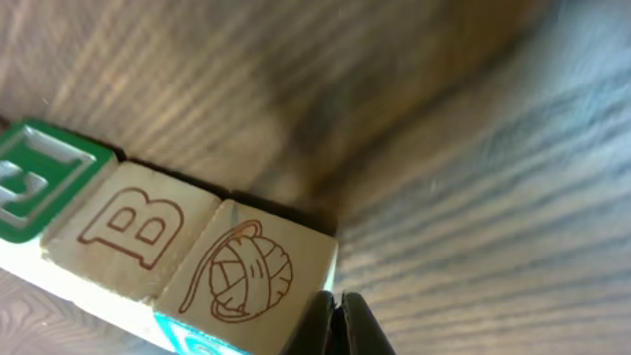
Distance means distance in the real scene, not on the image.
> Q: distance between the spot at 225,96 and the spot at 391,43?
As the crow flies, the spot at 225,96 to the spot at 391,43 is 36 millimeters.
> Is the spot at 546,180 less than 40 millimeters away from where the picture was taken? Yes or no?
No.
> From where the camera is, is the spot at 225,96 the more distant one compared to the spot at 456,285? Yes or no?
No.
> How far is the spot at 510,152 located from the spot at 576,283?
The 3D distance between the spot at 510,152 and the spot at 576,283 comes to 40 millimeters.
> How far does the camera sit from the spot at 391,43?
Measured from the camera, the spot at 391,43 is 64 millimeters away.
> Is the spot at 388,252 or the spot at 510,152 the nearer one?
When the spot at 388,252 and the spot at 510,152 are compared by distance to the camera, the closer is the spot at 510,152.
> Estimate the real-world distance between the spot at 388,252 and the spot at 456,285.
The spot at 388,252 and the spot at 456,285 sit about 19 millimeters from each other.
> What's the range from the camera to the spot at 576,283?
The spot at 576,283 is at a depth of 92 millimeters.
